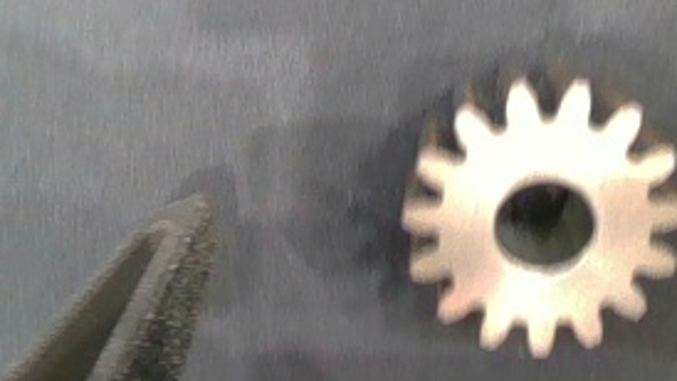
sensor-to-point (x=589, y=369) distance (cm):
14.8
viewer distance to point (x=45, y=377) (cm):
9.2
Distance (point (x=589, y=369), point (x=13, y=206)) (cm):
11.1
point (x=144, y=154) distance from viewpoint (cm):
14.6
closer to camera (point (x=112, y=48) vs point (x=485, y=152)):
point (x=485, y=152)
point (x=13, y=206) or point (x=189, y=243) farther away:
point (x=13, y=206)
